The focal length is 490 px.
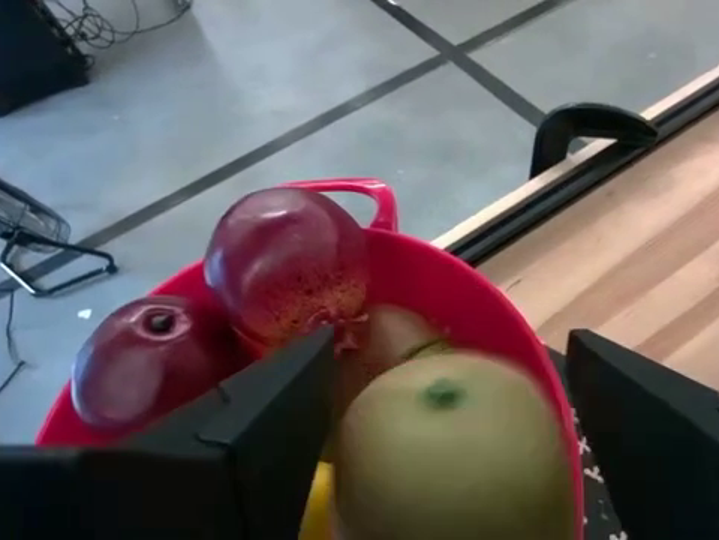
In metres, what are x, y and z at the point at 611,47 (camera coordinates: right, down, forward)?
(0.986, -0.871, 1.799)

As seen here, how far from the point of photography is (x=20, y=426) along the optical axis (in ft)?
4.62

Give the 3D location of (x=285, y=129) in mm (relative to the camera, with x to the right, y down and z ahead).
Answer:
(-275, -530, 1879)

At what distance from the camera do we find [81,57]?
235.3 cm

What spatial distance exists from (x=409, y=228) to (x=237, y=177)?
2.238 feet

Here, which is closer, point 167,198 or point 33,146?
point 167,198

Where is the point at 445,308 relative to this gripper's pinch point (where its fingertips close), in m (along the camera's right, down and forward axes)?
(0.007, -0.007, 0.052)

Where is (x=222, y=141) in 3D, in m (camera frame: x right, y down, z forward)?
(-0.516, -0.488, 1.913)

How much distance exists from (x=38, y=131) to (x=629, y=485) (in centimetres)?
262.1

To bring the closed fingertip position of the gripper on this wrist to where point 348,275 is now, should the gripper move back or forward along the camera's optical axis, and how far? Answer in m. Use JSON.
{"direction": "forward", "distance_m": 0.029}

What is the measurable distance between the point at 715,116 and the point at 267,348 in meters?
0.48

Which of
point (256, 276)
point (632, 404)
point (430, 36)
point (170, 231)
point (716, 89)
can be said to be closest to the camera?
point (632, 404)

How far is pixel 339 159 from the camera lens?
1731 mm

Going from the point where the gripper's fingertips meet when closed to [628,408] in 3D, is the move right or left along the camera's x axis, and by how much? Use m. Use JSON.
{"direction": "right", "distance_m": 0.024}

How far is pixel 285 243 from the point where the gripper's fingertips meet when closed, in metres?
0.05

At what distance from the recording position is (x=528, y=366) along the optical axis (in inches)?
5.17

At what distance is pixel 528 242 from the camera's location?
0.39 meters

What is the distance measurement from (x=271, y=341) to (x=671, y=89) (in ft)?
6.47

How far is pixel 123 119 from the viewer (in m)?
2.13

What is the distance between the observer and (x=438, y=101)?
180.7cm

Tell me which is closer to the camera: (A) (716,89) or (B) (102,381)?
(B) (102,381)

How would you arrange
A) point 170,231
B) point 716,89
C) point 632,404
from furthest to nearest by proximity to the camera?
point 170,231 > point 716,89 > point 632,404

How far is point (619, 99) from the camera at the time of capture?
1631mm

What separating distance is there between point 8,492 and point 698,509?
7.6 centimetres

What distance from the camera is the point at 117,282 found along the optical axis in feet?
5.32

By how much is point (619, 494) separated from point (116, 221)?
1.93 m
